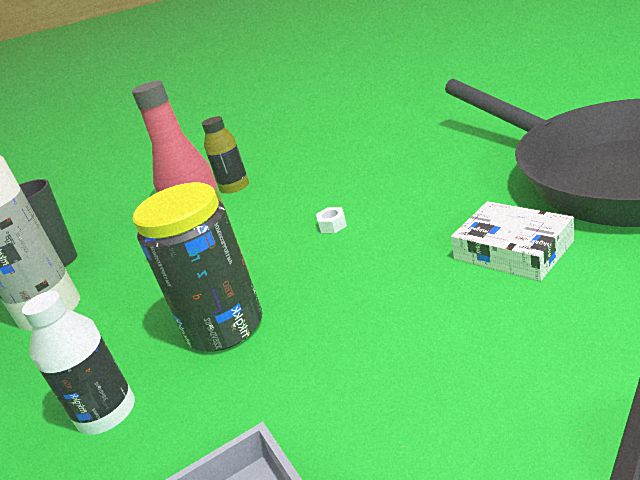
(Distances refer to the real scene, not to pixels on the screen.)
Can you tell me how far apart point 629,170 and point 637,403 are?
541mm

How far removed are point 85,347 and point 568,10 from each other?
1.18m

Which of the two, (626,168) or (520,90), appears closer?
(626,168)

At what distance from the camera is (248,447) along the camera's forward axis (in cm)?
45.0

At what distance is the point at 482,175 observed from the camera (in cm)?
75.4

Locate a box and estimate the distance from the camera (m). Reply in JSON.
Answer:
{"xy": [514, 239], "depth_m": 0.574}

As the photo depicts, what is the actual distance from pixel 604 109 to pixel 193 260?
21.00 inches

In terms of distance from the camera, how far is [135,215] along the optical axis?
1.762 ft

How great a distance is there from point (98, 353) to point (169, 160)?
195 mm

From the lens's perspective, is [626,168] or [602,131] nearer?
[626,168]

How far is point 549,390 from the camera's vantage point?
0.45 metres

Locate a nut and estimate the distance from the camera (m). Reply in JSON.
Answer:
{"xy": [331, 220], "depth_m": 0.714}

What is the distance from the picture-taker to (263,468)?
0.45 metres

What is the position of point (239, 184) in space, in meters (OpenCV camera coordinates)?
(-0.118, -0.081, 0.887)

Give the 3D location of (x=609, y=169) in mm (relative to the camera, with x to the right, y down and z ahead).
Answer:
(327, -80, 687)

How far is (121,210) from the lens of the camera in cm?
93.4

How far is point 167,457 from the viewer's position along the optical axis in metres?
0.49

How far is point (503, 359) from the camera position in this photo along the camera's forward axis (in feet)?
1.60

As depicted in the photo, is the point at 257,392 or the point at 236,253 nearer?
the point at 257,392
